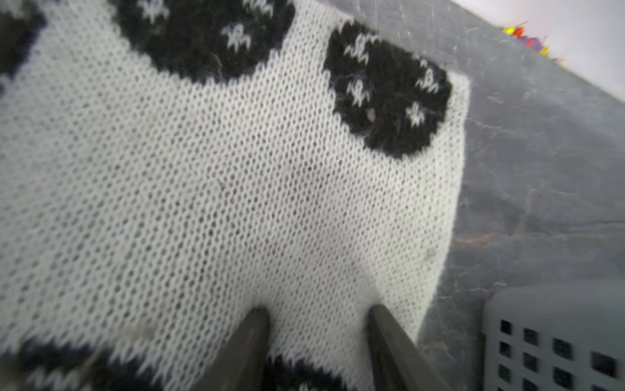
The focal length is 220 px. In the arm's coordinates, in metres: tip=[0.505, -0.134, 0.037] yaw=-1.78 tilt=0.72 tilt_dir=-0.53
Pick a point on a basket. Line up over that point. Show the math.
Basket: at (557, 304)
Going straight down, the gripper lands at: (313, 316)
Error right in the image ≈ 0.112 m
Error up in the image ≈ 0.001 m
Image right, in the arm's axes = (cos(yaw), sin(yaw)) = (cos(-1.78), sin(-1.78)) = (-0.208, -0.978)
Image up, in the arm's axes = (-sin(yaw), cos(yaw)) = (0.978, -0.208)
Move = error right × image right + error up × image up = 0.112 × (-0.208, -0.978) + 0.001 × (0.978, -0.208) = (-0.022, -0.110) m
Target = tip + move = (0.505, -0.134) + (-0.022, -0.110) = (0.483, -0.244) m
Distance to move = √((-0.022)² + (-0.110)²) = 0.112 m
Lined up already (within 0.02 m)? 0.112 ≥ 0.02, so no
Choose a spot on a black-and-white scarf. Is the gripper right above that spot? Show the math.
Black-and-white scarf: at (236, 186)
Going straight down, the gripper lands at: (313, 316)
Error right in the image ≈ -0.034 m
Error up in the image ≈ 0.049 m
Image right, in the arm's axes = (cos(yaw), sin(yaw)) = (cos(-1.78), sin(-1.78)) = (-0.208, -0.978)
Image up, in the arm's axes = (-sin(yaw), cos(yaw)) = (0.978, -0.208)
Move = error right × image right + error up × image up = -0.034 × (-0.208, -0.978) + 0.049 × (0.978, -0.208) = (0.055, 0.023) m
Target = tip + move = (0.505, -0.134) + (0.055, 0.023) = (0.560, -0.111) m
Distance to move = √(0.055² + 0.023²) = 0.060 m
Lined up (within 0.02 m)? 0.060 ≥ 0.02, so no
